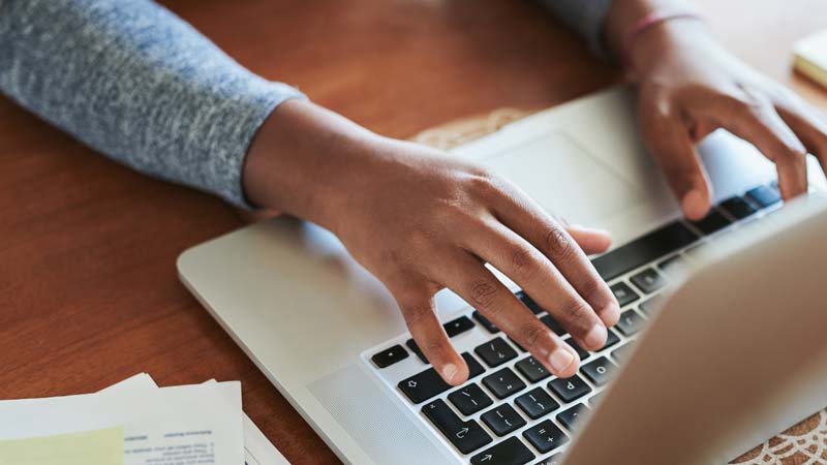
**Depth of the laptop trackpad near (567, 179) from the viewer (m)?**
Roughly 1.01 meters.

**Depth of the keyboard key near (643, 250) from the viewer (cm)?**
Roughly 95 centimeters.

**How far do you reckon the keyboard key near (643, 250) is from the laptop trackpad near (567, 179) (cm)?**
Roughly 8 centimeters.

